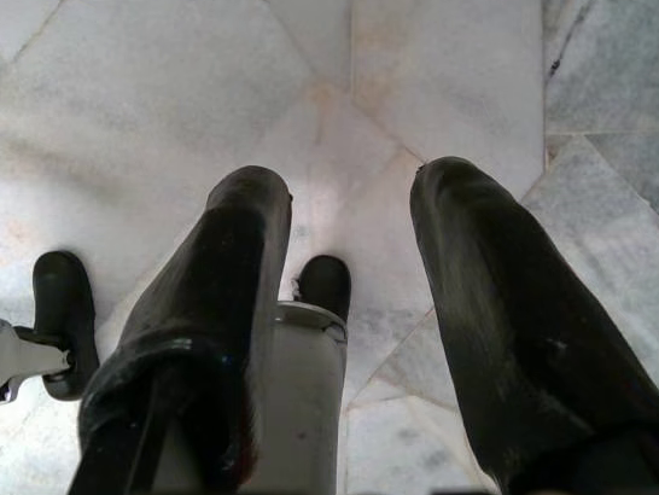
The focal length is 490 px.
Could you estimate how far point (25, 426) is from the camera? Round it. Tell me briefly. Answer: About 66 cm.
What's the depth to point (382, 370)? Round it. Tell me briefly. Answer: Roughly 64 cm.
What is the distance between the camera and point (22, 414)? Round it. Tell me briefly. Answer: Approximately 65 cm.
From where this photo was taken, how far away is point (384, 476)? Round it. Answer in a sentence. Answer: Point (384, 476) sits about 65 cm away.
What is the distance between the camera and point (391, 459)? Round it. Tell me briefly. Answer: Maybe 65 cm.
